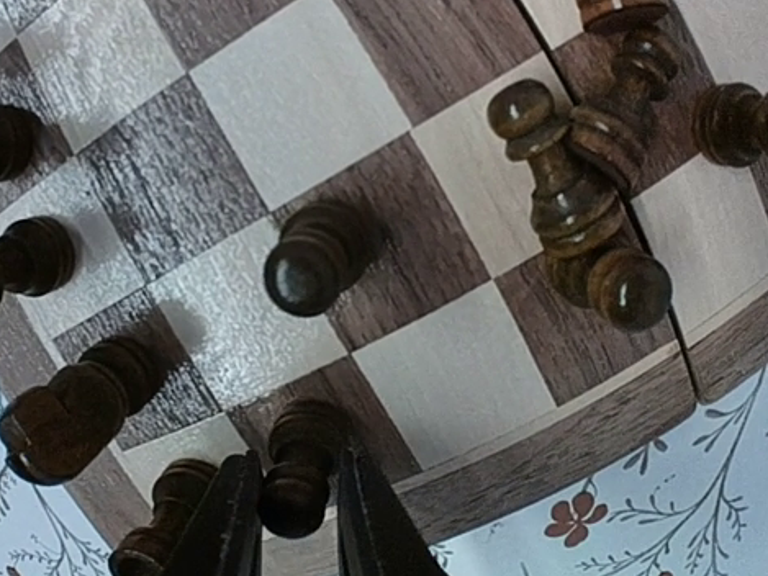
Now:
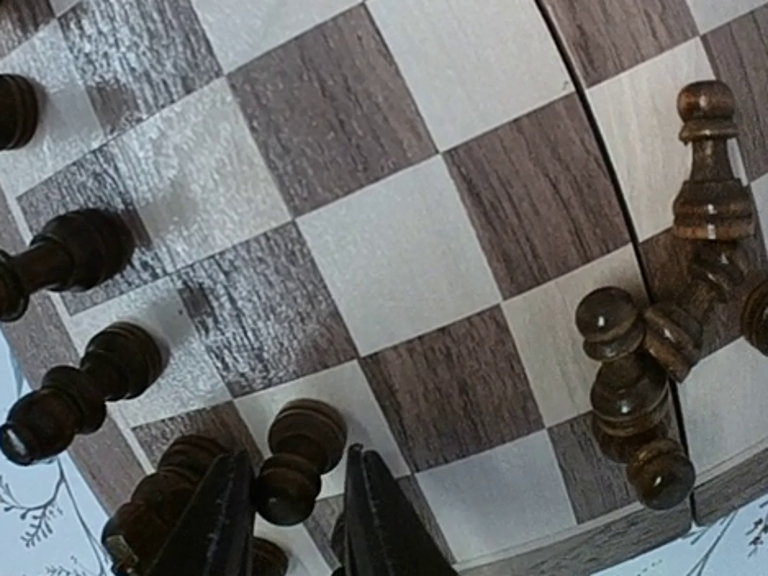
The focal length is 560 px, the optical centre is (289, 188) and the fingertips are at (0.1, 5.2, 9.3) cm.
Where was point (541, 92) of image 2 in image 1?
out of view
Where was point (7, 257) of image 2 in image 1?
out of view
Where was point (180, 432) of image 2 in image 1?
[101, 337]
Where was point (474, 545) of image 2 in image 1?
[439, 446]
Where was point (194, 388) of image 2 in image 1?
[108, 279]
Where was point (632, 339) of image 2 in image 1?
[555, 127]
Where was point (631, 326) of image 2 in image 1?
[549, 112]
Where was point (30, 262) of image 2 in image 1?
out of view
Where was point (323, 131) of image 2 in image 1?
out of view
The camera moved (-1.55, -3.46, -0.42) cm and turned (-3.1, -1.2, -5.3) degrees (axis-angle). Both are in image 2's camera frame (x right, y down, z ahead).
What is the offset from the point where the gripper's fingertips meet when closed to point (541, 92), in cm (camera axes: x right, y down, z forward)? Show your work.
Match in image 1: out of view, so can't triangulate
Depth ≈ 9.2 cm
Right of the camera ≈ 4.5 cm
Down from the camera ≈ -1.7 cm
From the fingertips = (right, down, depth) - fingertips = (4.5, -1.7, 9.2) - (0.1, 5.2, 9.3) = (4.4, -6.9, -0.1) cm
If I closed now, would that point be between the fingertips? no
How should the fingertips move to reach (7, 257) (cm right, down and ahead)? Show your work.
Match in image 1: out of view, so can't triangulate
Depth ≈ 8.7 cm
Right of the camera ≈ -4.8 cm
Down from the camera ≈ 1.2 cm
From the fingertips = (right, down, depth) - fingertips = (-4.8, 1.2, 8.7) - (0.1, 5.2, 9.3) = (-4.9, -4.0, -0.6) cm
If I closed now, would that point be between the fingertips? no
